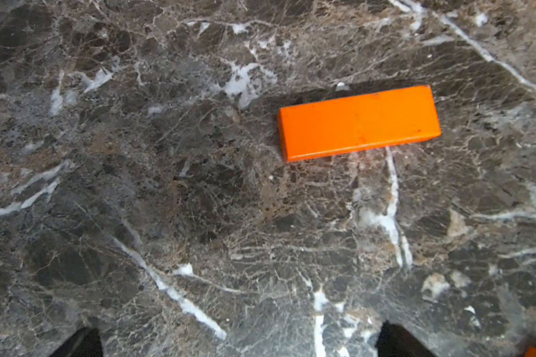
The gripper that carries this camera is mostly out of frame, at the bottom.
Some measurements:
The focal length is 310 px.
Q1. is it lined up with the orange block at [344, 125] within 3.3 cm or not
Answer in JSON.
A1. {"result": false}

